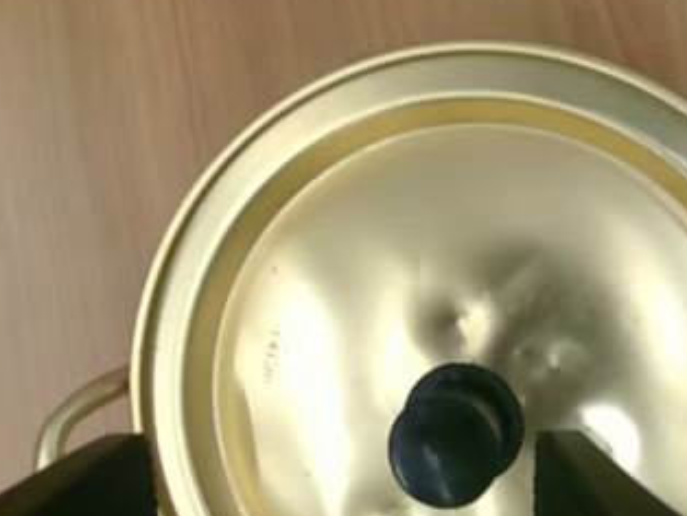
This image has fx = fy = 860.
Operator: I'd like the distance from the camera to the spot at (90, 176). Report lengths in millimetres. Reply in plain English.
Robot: Close to 321 mm.
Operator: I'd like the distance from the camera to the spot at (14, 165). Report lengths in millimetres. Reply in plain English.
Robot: Estimated at 332 mm.
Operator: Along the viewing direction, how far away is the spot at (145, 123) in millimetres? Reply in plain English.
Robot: Looks like 311 mm.
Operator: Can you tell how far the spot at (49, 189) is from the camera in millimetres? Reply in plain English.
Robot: I'd say 327 mm.
